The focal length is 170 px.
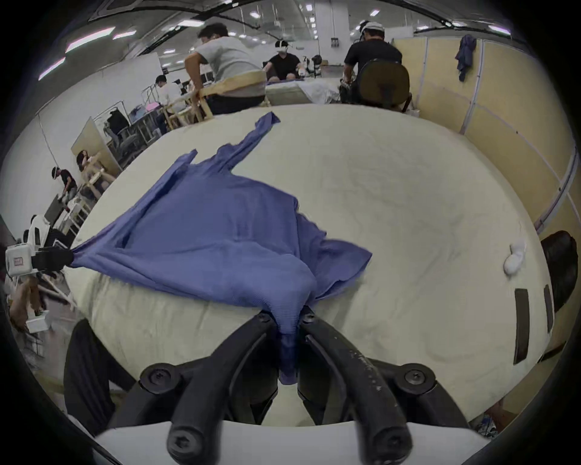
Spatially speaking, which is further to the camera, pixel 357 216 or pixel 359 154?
pixel 359 154

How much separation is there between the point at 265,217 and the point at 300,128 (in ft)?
1.375

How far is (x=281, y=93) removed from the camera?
1404 millimetres

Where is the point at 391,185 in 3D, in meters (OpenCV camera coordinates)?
(0.200, -0.094, 0.295)

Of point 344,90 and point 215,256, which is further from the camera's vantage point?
point 344,90

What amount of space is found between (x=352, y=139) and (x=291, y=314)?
492mm

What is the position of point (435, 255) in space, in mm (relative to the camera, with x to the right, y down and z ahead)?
(222, 34, 201)

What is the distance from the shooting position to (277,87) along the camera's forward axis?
1.379 meters

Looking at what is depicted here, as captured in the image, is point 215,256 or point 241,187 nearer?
point 215,256

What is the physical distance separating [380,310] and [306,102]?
193.5cm

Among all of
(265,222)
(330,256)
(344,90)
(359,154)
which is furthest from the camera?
(344,90)

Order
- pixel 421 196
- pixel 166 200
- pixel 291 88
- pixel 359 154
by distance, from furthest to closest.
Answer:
pixel 291 88
pixel 359 154
pixel 166 200
pixel 421 196

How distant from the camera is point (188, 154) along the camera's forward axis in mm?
475

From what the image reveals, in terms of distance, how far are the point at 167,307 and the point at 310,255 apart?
22.5 cm

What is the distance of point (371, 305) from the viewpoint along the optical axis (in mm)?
180

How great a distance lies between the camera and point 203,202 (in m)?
0.289

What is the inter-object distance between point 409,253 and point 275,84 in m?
2.222

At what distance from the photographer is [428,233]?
22.3 cm

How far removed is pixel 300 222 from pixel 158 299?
0.258 meters

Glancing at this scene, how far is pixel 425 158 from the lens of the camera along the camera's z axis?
0.353m

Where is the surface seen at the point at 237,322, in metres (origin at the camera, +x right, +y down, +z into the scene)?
(-0.064, 0.108, 0.184)

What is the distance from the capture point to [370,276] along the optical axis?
0.660 feet

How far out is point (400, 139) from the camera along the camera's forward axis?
0.423m
